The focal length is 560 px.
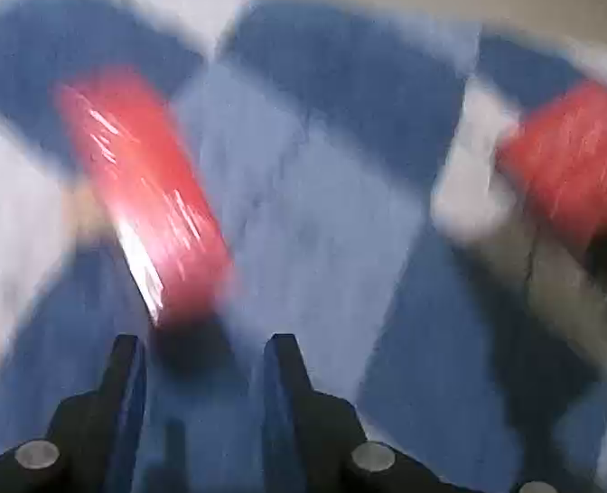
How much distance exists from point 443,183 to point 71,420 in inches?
8.08

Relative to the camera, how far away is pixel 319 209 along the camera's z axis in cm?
23.2

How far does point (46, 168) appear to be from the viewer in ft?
0.69

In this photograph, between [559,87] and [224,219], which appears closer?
[224,219]

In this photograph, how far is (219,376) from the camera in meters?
0.20

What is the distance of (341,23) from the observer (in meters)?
0.29

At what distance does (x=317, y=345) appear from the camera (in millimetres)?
207

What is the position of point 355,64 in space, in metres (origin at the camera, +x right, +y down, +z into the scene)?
(0.029, -0.092, 0.275)

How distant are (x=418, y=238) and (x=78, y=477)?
7.40 inches

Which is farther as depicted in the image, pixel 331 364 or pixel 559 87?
pixel 559 87

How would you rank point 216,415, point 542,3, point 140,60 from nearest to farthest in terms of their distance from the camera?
1. point 216,415
2. point 140,60
3. point 542,3

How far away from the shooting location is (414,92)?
0.28 m

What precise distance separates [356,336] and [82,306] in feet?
0.34

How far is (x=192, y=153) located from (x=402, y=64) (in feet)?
0.42

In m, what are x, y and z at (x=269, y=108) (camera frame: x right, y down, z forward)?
(-0.015, -0.062, 0.249)

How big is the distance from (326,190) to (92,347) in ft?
0.38

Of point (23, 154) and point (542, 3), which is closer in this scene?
point (23, 154)

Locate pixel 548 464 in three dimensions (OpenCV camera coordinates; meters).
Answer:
(0.107, 0.091, 0.208)

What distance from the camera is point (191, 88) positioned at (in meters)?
0.24

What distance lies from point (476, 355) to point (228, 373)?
0.10m

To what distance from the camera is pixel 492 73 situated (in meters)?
0.30

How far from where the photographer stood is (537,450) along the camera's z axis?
210 mm

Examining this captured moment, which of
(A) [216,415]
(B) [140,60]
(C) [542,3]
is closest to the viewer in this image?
(A) [216,415]
